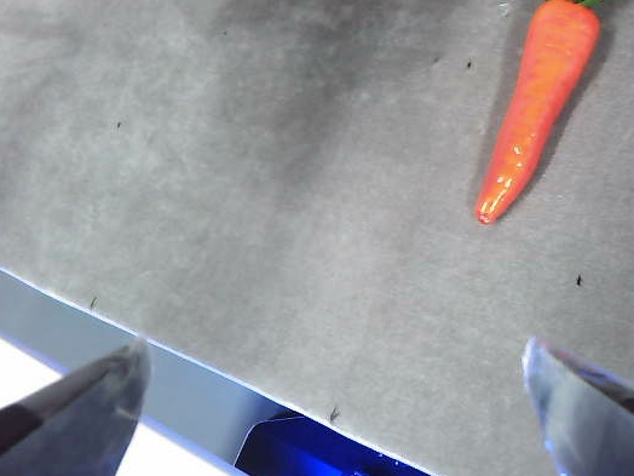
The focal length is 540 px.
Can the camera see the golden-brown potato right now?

no

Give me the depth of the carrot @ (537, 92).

315 mm

